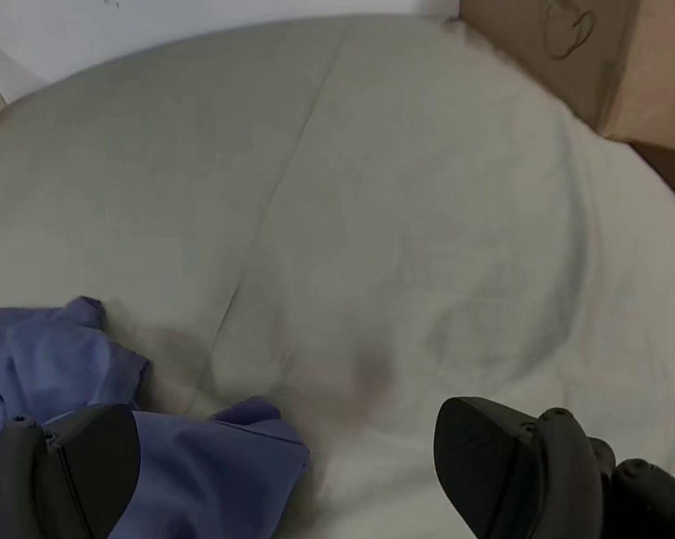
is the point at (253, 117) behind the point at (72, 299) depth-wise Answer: yes
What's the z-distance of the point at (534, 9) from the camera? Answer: 394 mm
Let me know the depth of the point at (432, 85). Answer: 398 mm
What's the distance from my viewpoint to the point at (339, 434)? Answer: 166 mm
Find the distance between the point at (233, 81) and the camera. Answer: 431 mm
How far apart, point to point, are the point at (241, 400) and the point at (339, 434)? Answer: 58 mm
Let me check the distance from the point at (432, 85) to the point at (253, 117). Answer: 242 mm
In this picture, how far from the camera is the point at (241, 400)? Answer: 176 mm
